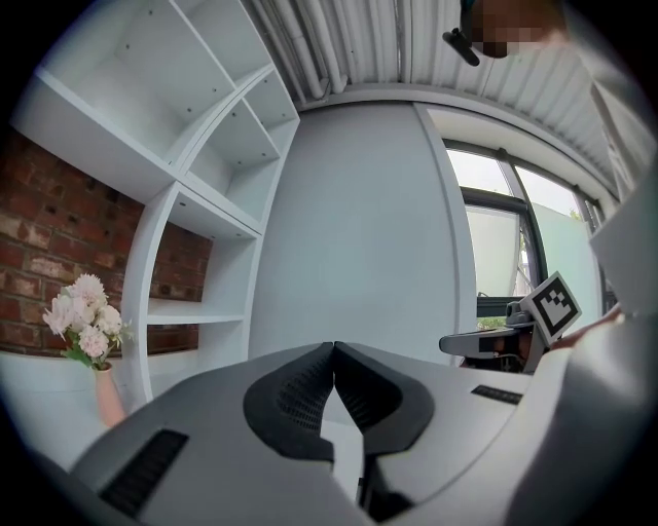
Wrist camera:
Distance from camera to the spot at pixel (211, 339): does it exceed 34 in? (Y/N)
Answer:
N
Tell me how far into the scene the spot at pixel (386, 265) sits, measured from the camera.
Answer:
~27.0 in
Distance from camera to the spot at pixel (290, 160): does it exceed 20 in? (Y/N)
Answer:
Y
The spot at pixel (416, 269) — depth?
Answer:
~25.6 in
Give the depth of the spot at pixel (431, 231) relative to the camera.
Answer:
~26.4 in
